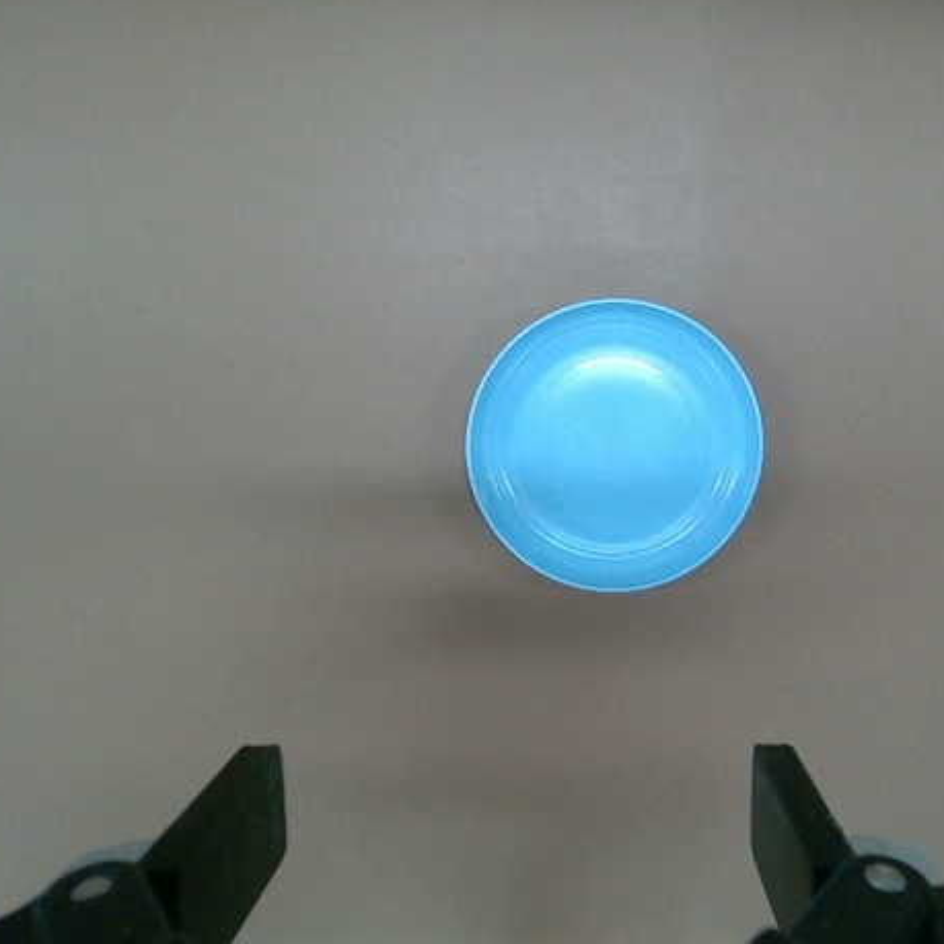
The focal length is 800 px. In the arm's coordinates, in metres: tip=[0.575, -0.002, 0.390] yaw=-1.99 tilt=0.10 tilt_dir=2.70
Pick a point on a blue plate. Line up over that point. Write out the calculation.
Blue plate: at (615, 434)
Spot straight below the gripper: (556, 442)
Offset right in the image ≈ 0.042 m
Offset up in the image ≈ 0.004 m
Image right, in the arm's axes = (cos(yaw), sin(yaw)) = (cos(-1.99), sin(-1.99)) = (-0.407, -0.913)
Image up, in the arm's axes = (-sin(yaw), cos(yaw)) = (0.913, -0.407)
Move = offset right * image right + offset up * image up = 0.042 * (-0.407, -0.913) + 0.004 * (0.913, -0.407) = (-0.013, -0.040) m
Goal = tip + move = (0.575, -0.002) + (-0.013, -0.040) = (0.562, -0.042) m
Distance to move = sqrt((-0.013)^2 + (-0.040)^2) = 0.042 m
Lined up to begin with (within 0.02 m)? 0.042 >= 0.02, so no
